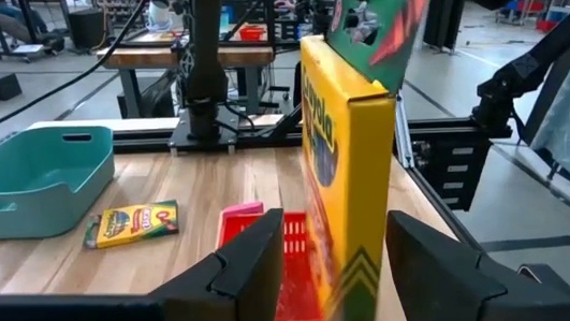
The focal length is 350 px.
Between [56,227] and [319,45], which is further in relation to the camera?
[56,227]

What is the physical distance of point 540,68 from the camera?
65.1 centimetres

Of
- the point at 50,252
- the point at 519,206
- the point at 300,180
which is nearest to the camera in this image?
the point at 50,252

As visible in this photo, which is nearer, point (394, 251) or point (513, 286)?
point (513, 286)

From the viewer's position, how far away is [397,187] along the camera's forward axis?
615mm

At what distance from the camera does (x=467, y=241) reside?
47.2 cm

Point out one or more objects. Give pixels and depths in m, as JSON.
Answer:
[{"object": "red basket", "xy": [296, 286], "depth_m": 0.406}, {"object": "crayon box", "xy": [350, 168], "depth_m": 0.077}]

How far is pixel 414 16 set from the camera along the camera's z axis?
0.07 metres

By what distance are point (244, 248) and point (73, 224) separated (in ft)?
1.77

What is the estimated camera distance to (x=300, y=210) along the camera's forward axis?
55.1 centimetres

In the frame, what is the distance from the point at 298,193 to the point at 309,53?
19.65 inches

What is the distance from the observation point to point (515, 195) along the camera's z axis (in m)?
2.43

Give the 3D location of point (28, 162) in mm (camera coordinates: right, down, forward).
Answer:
(-456, 4, 640)

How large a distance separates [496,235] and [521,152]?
1.48 m

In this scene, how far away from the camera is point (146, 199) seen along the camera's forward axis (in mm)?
592

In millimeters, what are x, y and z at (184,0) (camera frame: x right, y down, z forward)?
(-147, -235, 524)

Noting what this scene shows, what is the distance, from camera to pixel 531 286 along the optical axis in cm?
5.8

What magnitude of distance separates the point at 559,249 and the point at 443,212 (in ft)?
6.45
